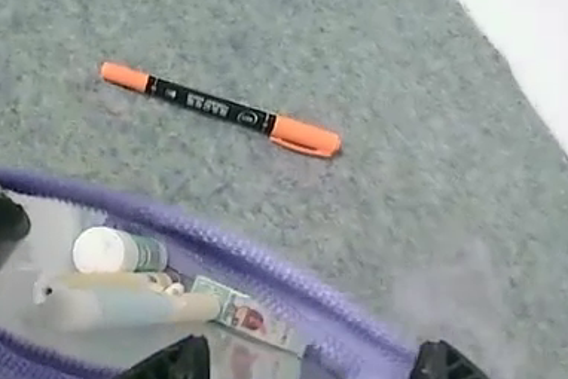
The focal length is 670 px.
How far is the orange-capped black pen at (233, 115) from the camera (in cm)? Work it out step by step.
Real size ≈ 14.3 cm
Edges: (100, 73), (340, 150)
Apparent size = √((340 - 100)² + (150 - 73)²) = 252 px
Depth = focal length × real size / apparent size = 670 × 14.3 / 252 = 38.0 cm
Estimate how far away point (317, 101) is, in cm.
41.3
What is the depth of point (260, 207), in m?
0.370
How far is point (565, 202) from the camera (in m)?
0.441
